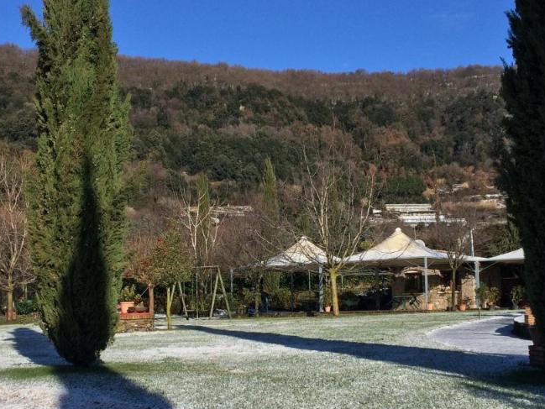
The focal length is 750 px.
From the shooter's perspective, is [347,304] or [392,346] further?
[347,304]

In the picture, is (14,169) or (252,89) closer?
(14,169)

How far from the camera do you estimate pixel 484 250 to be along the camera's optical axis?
34338 millimetres

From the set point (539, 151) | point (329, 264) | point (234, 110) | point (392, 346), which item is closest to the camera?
point (539, 151)

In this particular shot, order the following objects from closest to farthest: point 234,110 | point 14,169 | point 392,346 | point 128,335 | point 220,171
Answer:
point 392,346, point 128,335, point 14,169, point 220,171, point 234,110

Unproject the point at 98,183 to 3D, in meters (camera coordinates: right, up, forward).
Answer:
(-2.83, 0.34, 12.12)

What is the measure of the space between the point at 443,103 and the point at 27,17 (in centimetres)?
6723

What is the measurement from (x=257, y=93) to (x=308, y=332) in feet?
190

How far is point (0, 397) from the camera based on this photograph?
8.98 metres

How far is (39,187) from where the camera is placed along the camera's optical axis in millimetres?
11945

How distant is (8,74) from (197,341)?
55463 mm

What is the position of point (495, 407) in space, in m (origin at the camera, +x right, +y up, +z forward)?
(2.24, -2.04, 7.42)

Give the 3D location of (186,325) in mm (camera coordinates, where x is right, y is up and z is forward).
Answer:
(-2799, -3948, 24095)

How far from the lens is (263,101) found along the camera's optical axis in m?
73.8

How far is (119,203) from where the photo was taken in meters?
12.4

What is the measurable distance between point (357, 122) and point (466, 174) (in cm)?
1348

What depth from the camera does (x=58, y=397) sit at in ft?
29.2

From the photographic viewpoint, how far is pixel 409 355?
12.4 m

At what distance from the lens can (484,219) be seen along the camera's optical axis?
136 feet

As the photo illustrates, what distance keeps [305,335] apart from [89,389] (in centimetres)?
879

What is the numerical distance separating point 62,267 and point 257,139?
164ft

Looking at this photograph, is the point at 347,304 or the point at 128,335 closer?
the point at 128,335

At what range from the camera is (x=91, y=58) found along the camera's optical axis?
12626 millimetres
